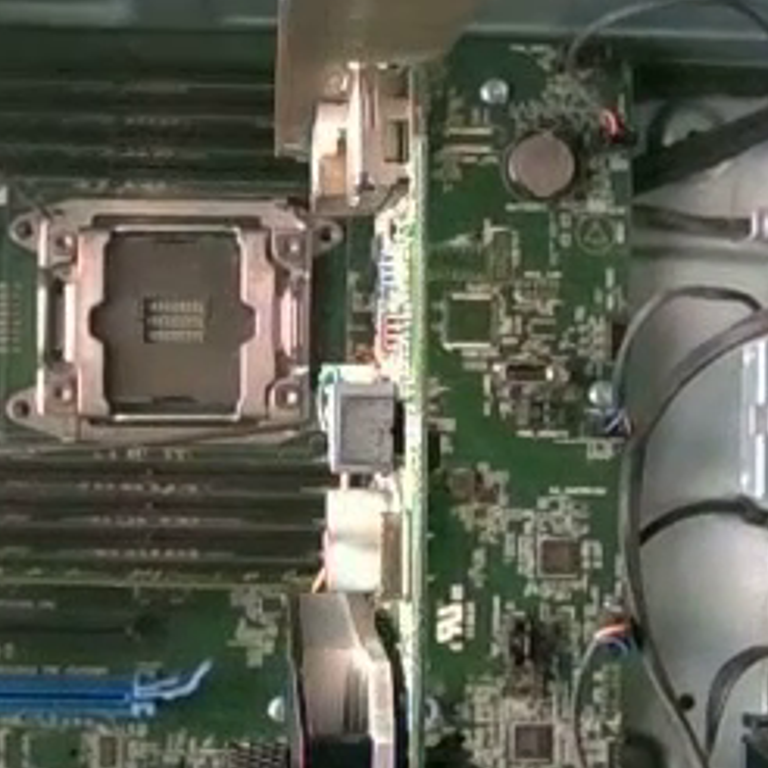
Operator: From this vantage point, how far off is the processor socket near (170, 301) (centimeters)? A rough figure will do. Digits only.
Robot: 38
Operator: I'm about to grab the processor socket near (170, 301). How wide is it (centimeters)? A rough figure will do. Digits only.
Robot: 8
